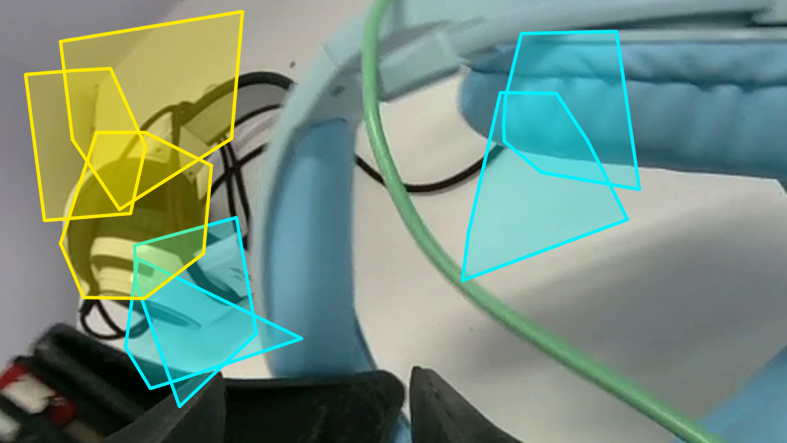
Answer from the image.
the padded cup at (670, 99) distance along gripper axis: 1.9 centimetres
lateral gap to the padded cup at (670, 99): right 6.3 centimetres
